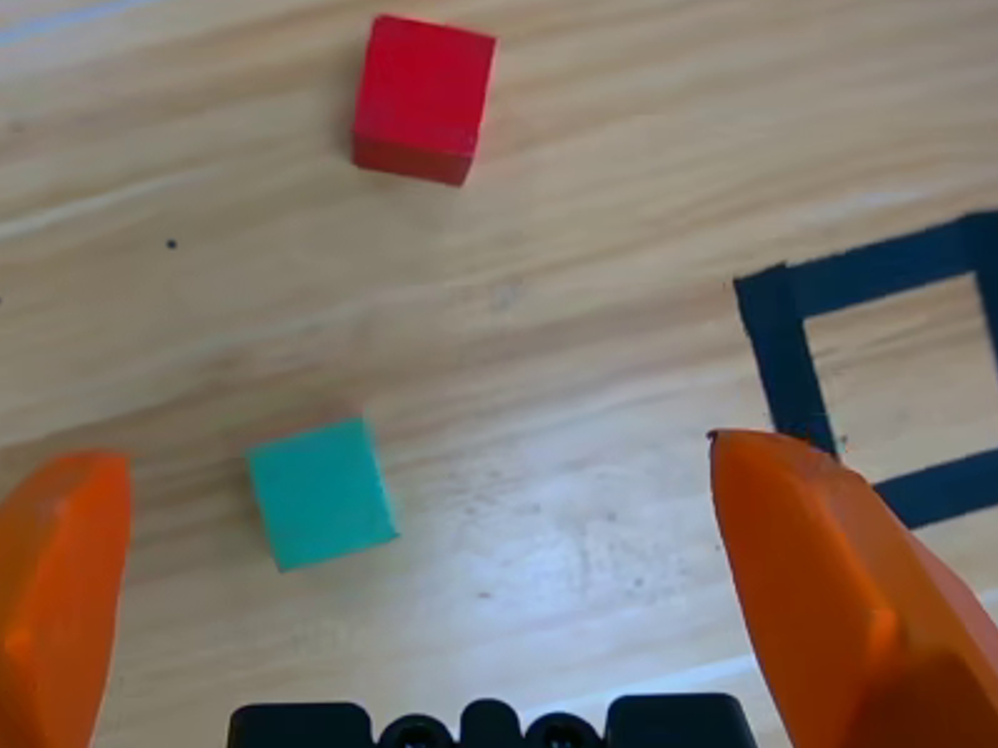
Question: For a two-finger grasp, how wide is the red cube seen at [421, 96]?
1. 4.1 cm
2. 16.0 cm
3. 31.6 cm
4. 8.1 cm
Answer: 1. 4.1 cm

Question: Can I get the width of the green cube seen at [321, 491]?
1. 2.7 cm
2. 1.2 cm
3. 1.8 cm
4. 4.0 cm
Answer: 4. 4.0 cm

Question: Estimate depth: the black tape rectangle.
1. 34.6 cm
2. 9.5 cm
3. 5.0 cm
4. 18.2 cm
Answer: 1. 34.6 cm

